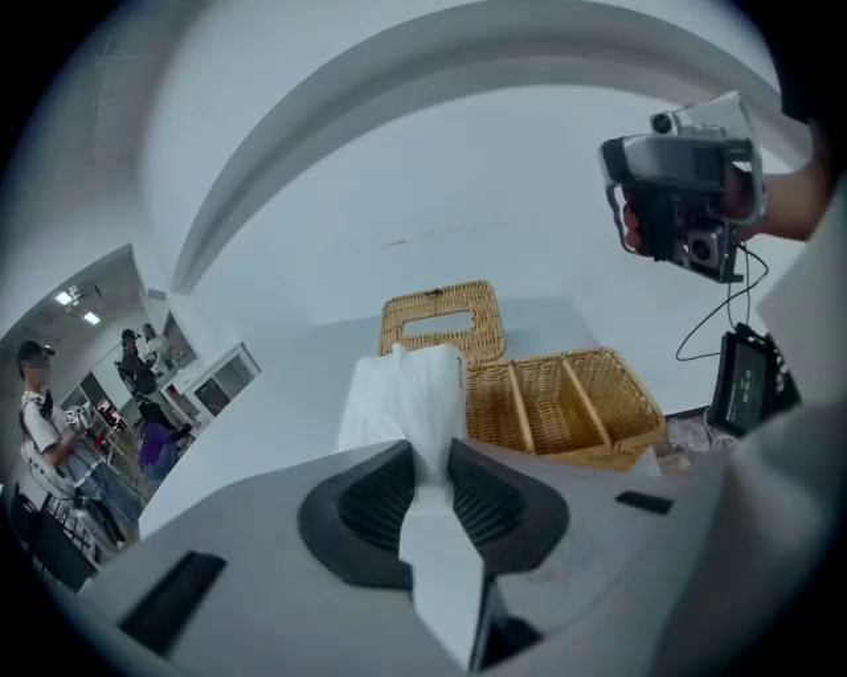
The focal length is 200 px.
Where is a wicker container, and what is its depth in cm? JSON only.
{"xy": [483, 344], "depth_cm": 24.7}
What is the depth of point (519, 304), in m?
0.526
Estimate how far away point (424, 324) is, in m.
0.291
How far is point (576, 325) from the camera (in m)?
0.390
